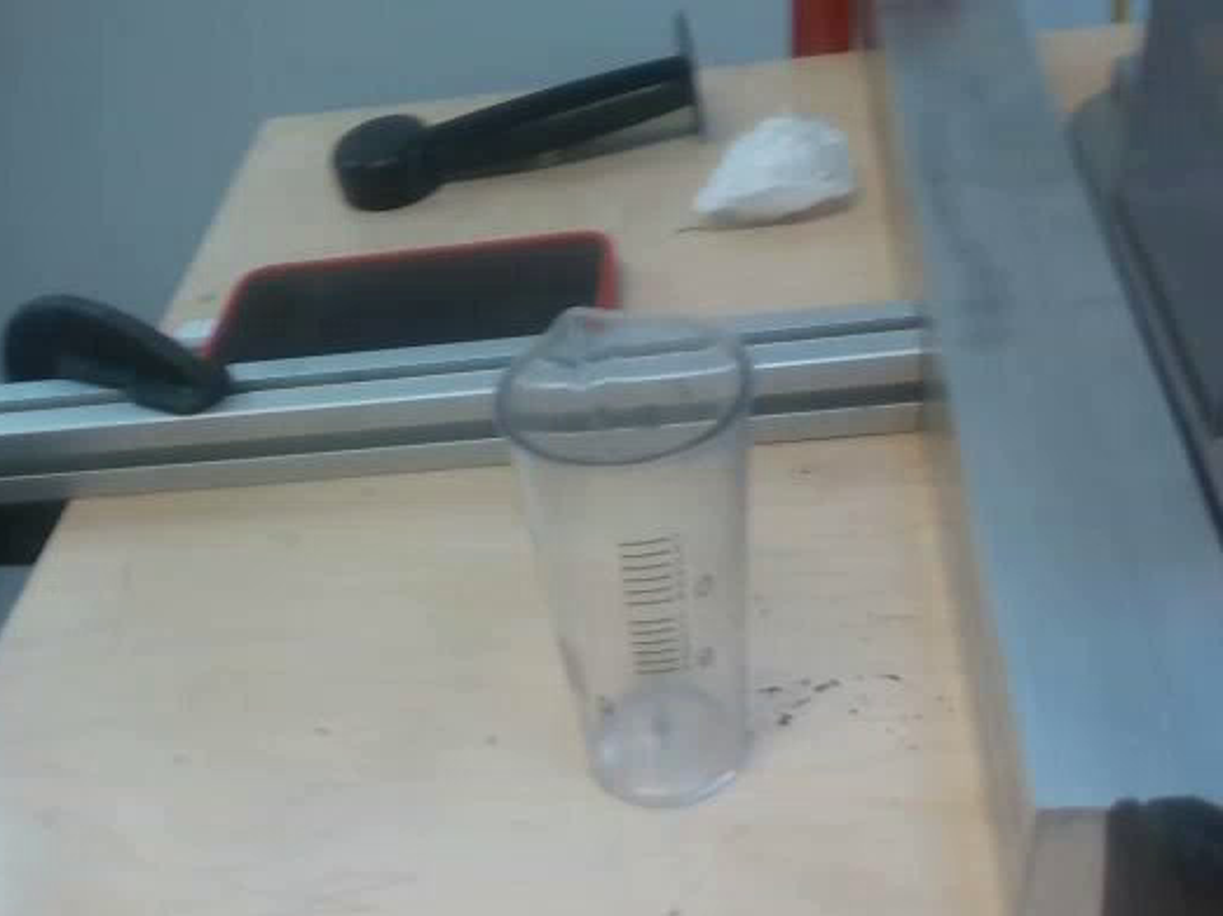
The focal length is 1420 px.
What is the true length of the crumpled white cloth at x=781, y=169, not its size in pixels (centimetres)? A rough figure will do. About 5 cm
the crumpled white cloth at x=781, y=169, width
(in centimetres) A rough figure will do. About 4 cm
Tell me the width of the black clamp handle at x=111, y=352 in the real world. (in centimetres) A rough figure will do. About 3 cm
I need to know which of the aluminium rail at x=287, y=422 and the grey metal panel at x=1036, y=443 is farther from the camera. The aluminium rail
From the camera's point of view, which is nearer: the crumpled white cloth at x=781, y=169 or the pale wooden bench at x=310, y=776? The pale wooden bench
